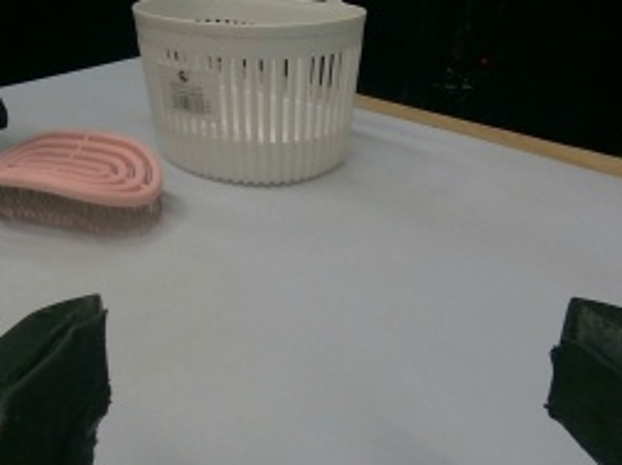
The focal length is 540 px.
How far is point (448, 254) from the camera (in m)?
0.29
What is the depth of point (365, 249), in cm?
29.7
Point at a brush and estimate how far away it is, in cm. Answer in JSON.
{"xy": [74, 173], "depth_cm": 30.5}
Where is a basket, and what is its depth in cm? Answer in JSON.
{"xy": [254, 92], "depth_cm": 31.9}
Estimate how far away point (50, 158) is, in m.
0.32
